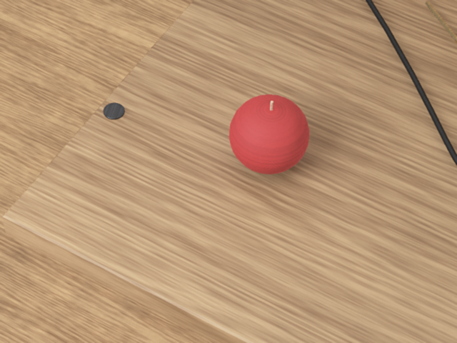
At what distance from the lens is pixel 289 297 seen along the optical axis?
100.8 centimetres

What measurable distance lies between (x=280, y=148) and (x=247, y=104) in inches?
2.08

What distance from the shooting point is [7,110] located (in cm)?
199.7

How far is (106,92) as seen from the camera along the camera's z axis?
2029 mm

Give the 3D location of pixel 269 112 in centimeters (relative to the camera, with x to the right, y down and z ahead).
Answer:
(3.7, -5.3, 104.9)

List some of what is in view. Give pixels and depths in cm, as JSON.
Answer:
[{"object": "coin", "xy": [113, 111], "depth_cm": 113.4}]

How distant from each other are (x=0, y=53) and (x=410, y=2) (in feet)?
3.379

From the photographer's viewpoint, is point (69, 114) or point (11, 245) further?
point (69, 114)

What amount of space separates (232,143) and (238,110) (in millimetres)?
31

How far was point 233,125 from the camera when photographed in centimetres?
106.4

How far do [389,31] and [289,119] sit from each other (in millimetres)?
217

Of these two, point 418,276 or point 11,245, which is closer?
point 418,276

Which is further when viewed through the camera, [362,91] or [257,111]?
[362,91]

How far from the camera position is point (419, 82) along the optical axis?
1164 millimetres

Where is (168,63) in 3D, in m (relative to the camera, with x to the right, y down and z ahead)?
(-0.060, -0.109, 1.179)

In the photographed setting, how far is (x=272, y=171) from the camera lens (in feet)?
3.496

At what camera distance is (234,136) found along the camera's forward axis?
106.0 centimetres

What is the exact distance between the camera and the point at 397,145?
44.06 inches
